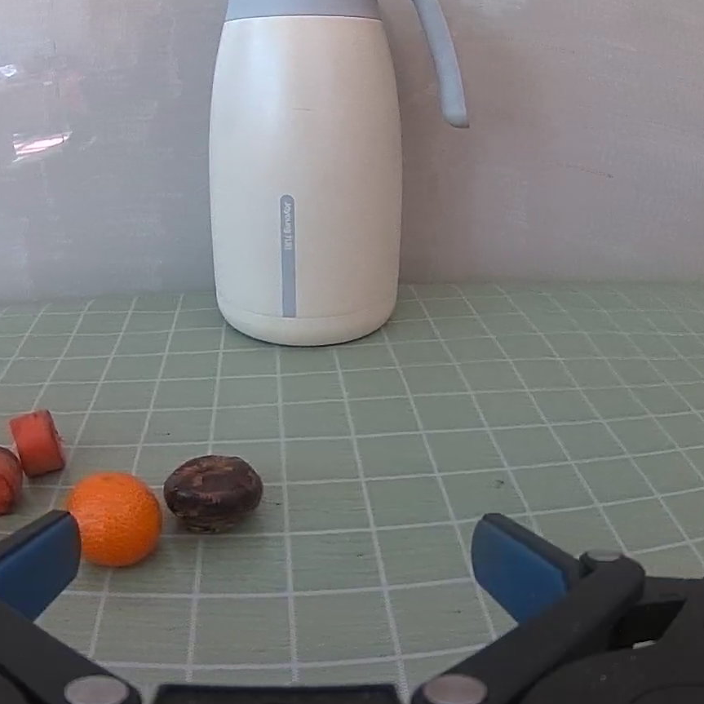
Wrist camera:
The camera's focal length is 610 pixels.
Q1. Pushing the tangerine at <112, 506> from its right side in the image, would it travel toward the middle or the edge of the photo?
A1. the edge

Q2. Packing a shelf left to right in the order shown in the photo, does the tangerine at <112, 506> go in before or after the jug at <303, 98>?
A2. before

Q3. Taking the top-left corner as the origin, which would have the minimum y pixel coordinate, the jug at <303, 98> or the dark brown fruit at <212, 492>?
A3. the jug

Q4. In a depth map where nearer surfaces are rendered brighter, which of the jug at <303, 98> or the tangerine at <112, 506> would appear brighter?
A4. the tangerine

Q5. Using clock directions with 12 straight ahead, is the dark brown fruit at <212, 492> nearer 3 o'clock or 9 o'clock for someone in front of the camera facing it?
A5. 3 o'clock

